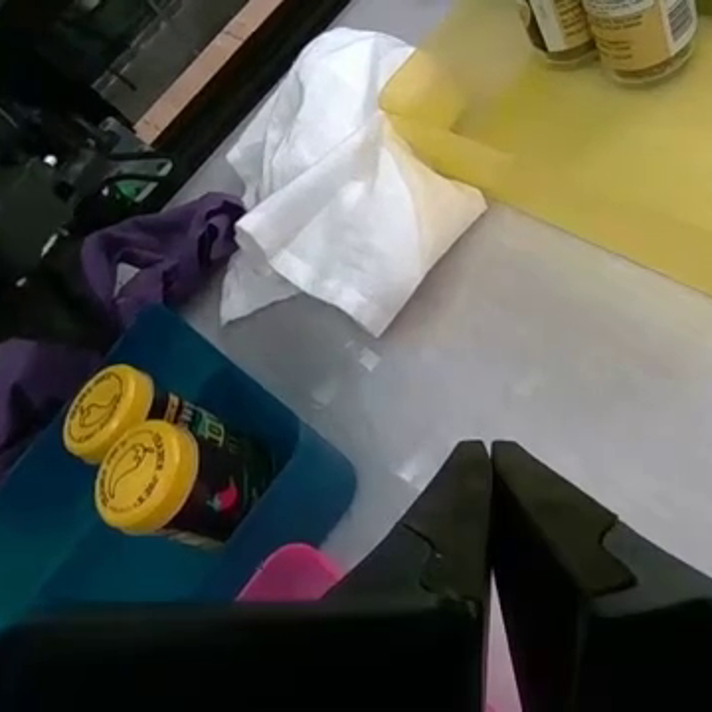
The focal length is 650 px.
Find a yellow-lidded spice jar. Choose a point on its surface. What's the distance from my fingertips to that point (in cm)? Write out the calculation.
Where the fingertips would meet: pixel (497, 468), depth ~ 10.9 cm
Yellow-lidded spice jar: pixel (180, 485), depth ~ 27.8 cm
Ahead = object depth - fingertip depth = 27.8 - 10.9 = 16.9 cm
Right of the fingertips ~ -12.0 cm
Down from the fingertips ~ 3.6 cm
Straight-line distance = sqrt(ahead**2 + right**2 + down**2) = sqrt(16.9**2 + (-12.0)**2 + 3.6**2) = 21.0 cm
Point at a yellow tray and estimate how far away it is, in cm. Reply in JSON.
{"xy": [691, 169], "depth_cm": 35.9}
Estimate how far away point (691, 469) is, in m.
0.29
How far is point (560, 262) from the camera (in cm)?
37.1
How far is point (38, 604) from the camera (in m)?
0.43
